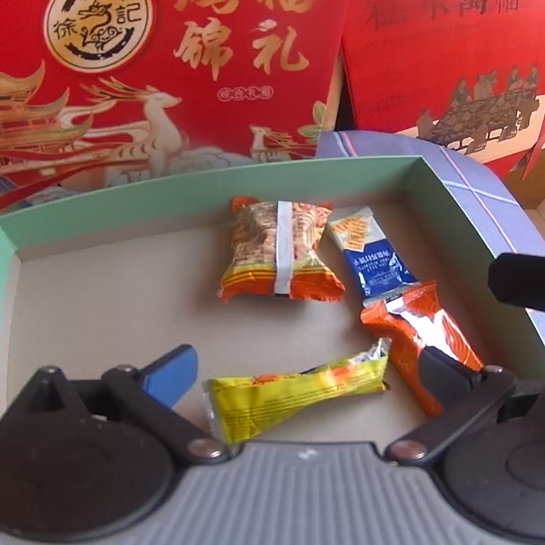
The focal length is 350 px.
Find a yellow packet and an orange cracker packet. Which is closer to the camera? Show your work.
Yellow packet: pixel (298, 394), depth ≈ 18.0 cm
Orange cracker packet: pixel (280, 254), depth ≈ 21.7 cm
Compare the depths: 18.0 < 21.7
Closer: yellow packet
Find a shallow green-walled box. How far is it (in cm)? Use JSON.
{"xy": [210, 175], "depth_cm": 24.3}
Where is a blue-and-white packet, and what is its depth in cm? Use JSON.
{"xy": [373, 254], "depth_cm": 26.4}
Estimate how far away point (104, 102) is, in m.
0.187
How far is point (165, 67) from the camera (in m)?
0.182
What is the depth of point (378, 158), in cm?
27.8
